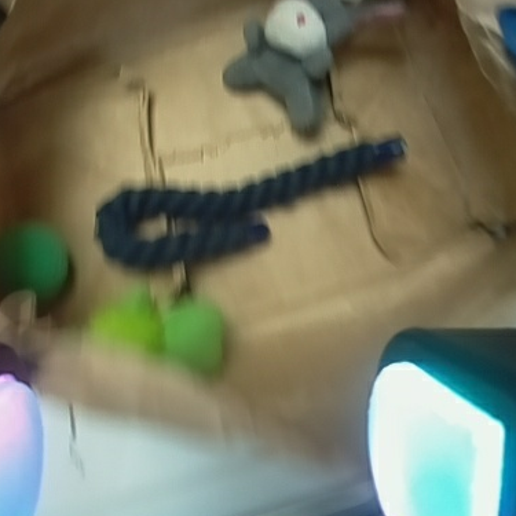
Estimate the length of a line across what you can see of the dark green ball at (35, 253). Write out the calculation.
Actual span ≈ 3.7 cm
Edges: (20, 289), (47, 226)
Span in pixels = √((47 − 20)² + (289 − 226)²) = 69 px
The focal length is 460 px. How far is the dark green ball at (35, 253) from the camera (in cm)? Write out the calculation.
Depth = focal length × actual span / span in pixels = 460 × 3.7 / 69 = 24.7 cm
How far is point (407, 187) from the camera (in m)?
0.238
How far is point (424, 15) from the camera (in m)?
0.237
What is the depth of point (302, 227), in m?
0.239
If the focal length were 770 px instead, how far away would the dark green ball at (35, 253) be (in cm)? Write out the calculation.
Depth = focal length × actual span / span in pixels = 770 × 3.7 / 69 = 41.3 cm
